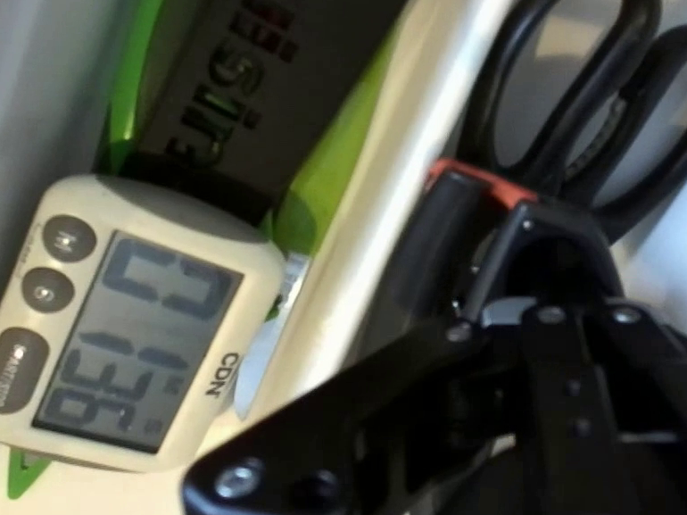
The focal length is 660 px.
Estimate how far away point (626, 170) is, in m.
0.203
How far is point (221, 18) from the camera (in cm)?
16.7
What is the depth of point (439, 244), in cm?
16.0
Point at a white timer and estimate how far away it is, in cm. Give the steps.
Position in the image: (136, 333)
Endpoints: (6, 286), (235, 378)
Apparent size = √((235 - 6)² + (378 - 286)²) = 247 px
True size ≈ 6.2 cm
Distance from the camera = focal length × true size / apparent size = 660 × 6.2 / 247 = 16.6 cm
